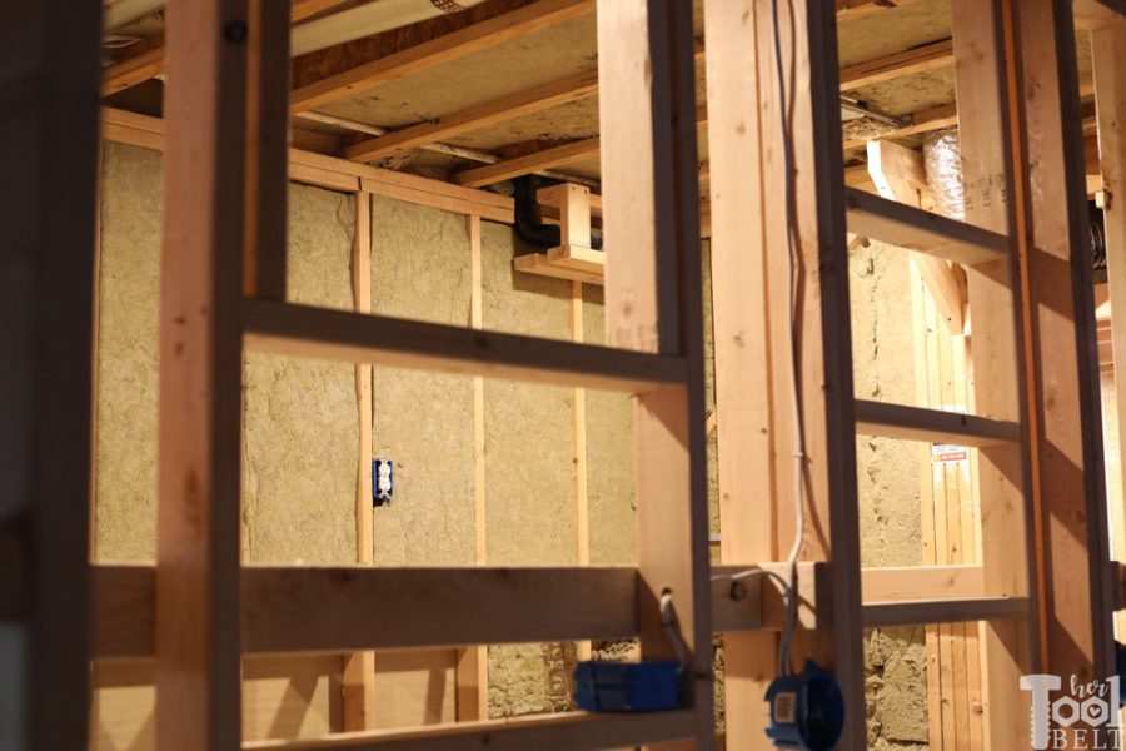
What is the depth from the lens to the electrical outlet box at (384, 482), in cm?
577.7
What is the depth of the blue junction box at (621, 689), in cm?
171.7
